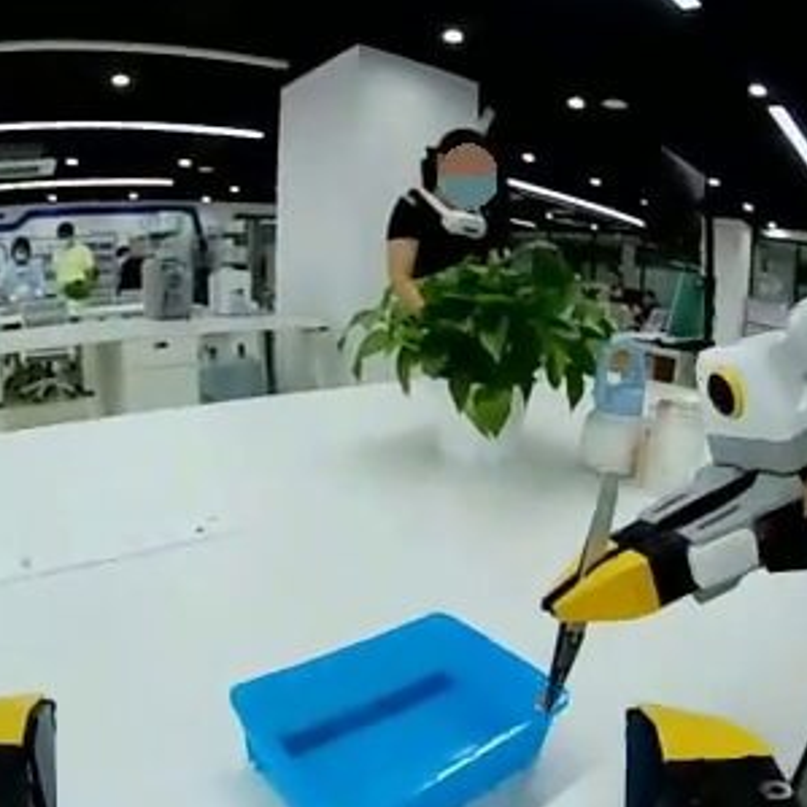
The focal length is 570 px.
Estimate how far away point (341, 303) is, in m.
3.07
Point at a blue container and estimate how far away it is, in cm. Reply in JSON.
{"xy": [384, 732], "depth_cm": 32.8}
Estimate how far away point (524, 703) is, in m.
0.32
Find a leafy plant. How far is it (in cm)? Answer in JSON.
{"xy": [506, 325], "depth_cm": 70.9}
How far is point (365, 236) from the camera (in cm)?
291.7
